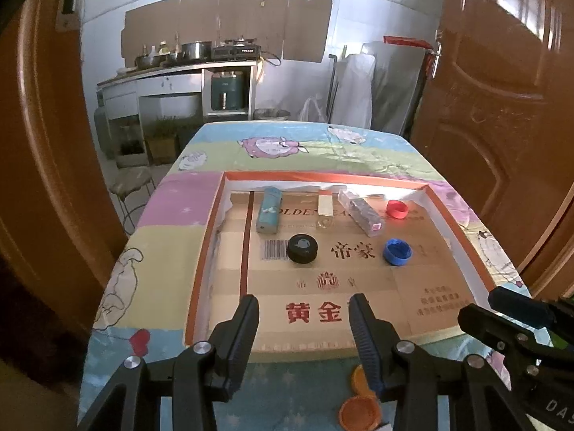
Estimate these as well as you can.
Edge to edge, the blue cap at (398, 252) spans 1.2 inches.
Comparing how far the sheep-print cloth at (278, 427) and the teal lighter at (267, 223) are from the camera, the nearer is the sheep-print cloth.
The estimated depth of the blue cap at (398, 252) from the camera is 10.1 inches.
